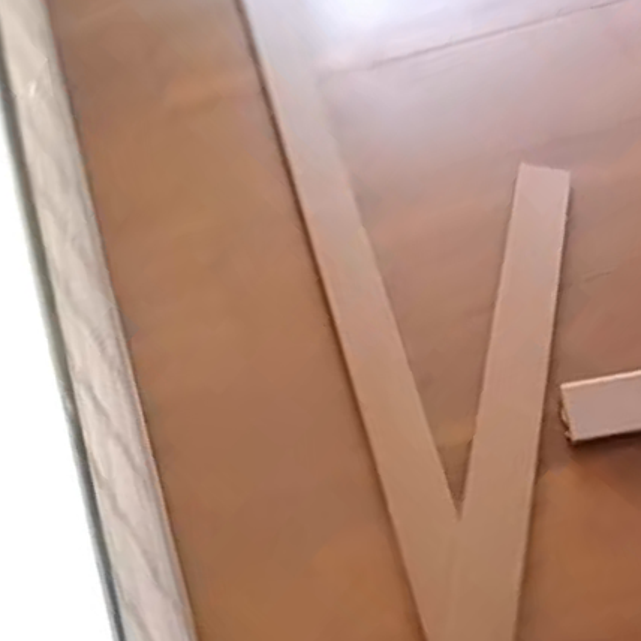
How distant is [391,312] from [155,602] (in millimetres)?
301

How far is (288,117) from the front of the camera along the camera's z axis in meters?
0.822

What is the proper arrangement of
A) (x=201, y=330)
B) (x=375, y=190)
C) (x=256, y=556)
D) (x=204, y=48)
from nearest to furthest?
(x=256, y=556), (x=201, y=330), (x=375, y=190), (x=204, y=48)

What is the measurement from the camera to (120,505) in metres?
0.634

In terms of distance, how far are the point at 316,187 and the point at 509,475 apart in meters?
0.319

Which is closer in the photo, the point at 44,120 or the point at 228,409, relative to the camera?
the point at 228,409

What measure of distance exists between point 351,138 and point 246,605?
1.432 feet

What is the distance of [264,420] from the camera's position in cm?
66.9

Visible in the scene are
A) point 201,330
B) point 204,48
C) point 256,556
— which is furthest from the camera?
point 204,48

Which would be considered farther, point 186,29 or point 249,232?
point 186,29

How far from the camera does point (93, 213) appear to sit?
0.775 meters

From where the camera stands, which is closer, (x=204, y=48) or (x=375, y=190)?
(x=375, y=190)

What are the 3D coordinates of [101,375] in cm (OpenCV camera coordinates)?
(-17.8, 4.5, 69.2)

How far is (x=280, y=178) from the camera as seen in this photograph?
2.594 ft

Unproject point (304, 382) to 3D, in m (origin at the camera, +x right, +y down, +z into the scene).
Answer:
(-0.013, 0.051, 0.683)

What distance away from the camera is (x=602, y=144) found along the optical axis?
0.800 metres

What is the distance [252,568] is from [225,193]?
1.115 ft

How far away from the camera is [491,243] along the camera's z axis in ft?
2.457

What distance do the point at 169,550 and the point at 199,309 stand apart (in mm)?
203

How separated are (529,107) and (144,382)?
44.1 cm

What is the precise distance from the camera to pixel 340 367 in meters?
0.692

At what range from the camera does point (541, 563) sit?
58.9 centimetres

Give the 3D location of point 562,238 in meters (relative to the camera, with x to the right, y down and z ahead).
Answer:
(0.213, -0.071, 0.747)
